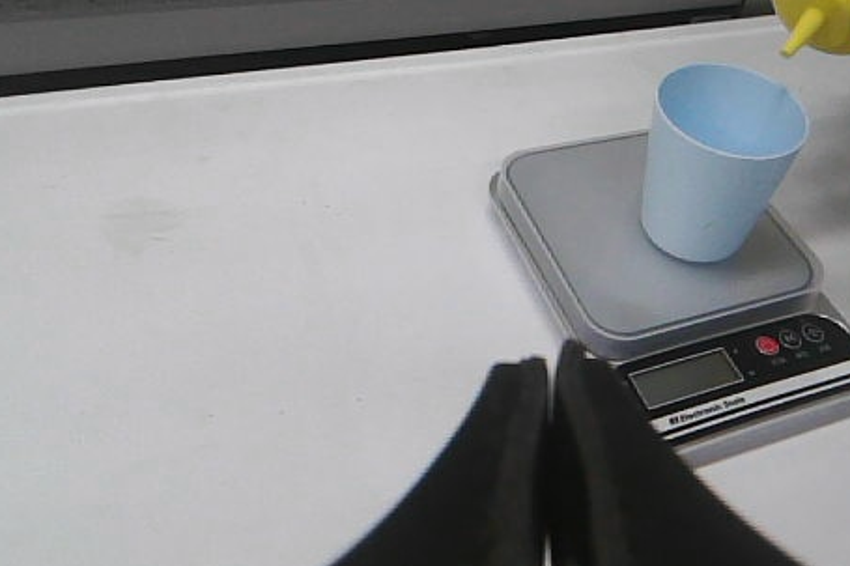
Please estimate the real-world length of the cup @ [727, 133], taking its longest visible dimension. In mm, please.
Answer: 100mm
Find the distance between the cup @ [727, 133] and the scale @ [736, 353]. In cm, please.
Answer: 11.4cm
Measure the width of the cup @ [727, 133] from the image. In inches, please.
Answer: 2.6in
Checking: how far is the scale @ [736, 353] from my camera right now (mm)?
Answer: 458mm
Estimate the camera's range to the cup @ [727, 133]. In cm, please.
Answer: 48.1cm
